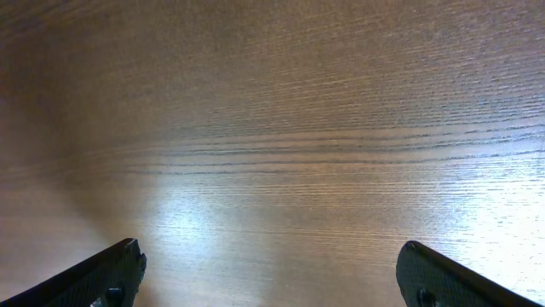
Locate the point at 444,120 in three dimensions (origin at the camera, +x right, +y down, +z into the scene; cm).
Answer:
(12.4, -2.3, 19.4)

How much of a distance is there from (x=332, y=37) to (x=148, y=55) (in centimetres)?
16.3

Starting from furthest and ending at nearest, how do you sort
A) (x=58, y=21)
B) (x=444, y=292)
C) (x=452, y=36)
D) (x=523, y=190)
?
(x=58, y=21), (x=523, y=190), (x=452, y=36), (x=444, y=292)

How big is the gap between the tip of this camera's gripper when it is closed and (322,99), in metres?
0.149

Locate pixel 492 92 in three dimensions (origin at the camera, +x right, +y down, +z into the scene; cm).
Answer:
(14.6, -3.9, 18.0)

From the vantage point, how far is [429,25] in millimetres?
177

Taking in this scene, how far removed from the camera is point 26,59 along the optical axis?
29.8cm

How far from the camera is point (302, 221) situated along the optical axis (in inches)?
10.44

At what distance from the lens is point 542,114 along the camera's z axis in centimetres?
17.6

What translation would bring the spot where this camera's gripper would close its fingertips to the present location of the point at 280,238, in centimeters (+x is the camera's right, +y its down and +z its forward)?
(1.1, 5.2, 18.7)

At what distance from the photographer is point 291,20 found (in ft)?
0.660

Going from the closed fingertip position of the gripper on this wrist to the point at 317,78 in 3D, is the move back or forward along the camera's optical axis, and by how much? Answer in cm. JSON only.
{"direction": "forward", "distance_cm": 11.6}

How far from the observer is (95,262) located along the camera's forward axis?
2.87 inches

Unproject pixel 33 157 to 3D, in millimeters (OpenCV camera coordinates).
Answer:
(-312, 6, 361)

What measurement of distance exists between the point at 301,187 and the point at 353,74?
0.106 meters

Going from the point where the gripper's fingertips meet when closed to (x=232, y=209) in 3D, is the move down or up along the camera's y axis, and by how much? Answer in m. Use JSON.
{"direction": "down", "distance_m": 0.024}

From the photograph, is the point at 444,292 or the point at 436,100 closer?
the point at 444,292

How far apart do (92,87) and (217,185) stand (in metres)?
0.165

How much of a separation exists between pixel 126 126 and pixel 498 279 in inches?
14.56

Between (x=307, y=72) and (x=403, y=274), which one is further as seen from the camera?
(x=307, y=72)

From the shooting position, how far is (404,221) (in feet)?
0.762

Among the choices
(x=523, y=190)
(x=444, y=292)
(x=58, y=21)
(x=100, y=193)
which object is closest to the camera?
(x=444, y=292)

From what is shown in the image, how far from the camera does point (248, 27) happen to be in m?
0.213

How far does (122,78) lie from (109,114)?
47mm

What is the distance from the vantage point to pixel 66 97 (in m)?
0.301

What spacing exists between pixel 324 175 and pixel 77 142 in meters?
0.289
